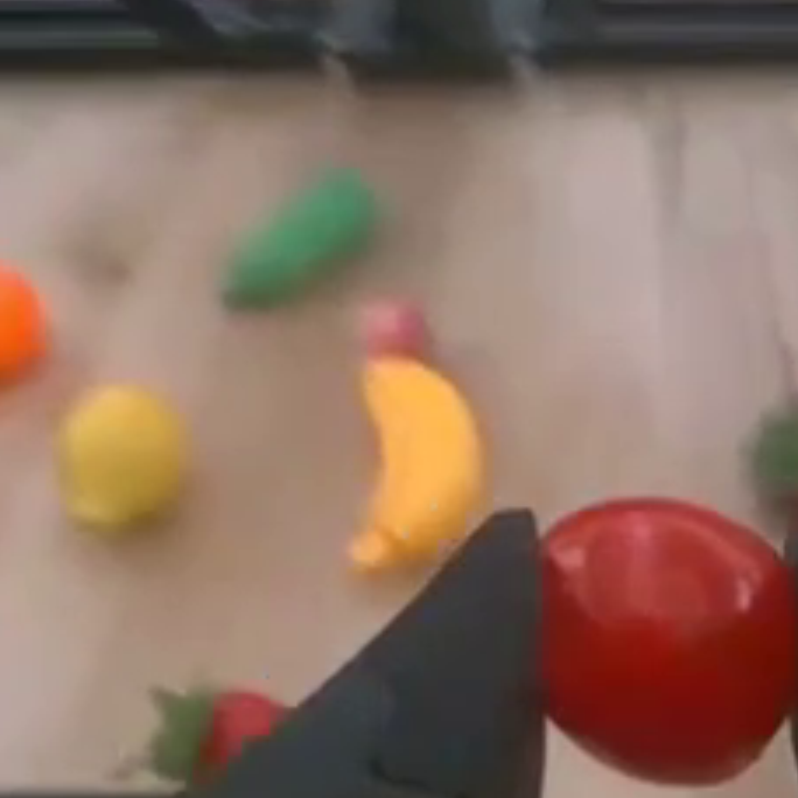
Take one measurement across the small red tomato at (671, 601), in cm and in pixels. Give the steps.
Real size ~ 2.4 cm
Opposite edges: (671, 502), (671, 782)
Size in pixels = 782 - 502 = 280 px
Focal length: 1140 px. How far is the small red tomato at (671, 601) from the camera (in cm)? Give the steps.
Distance from the camera = focal length * real size / size in pixels = 1140 * 2.4 / 280 = 9.8 cm
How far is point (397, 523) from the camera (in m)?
0.375
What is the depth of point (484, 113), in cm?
62.5
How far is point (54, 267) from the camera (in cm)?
52.7
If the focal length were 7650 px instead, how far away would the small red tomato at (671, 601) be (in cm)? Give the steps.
Distance from the camera = focal length * real size / size in pixels = 7650 * 2.4 / 280 = 65.6 cm
